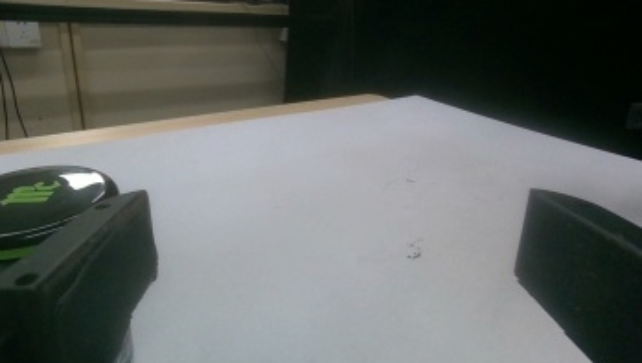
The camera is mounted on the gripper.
[INFO] bottle (x, y): (21, 205)
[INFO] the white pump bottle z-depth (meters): no white pump bottle in this image
[INFO] estimated depth of the point at (223, 153) (meters): 0.41
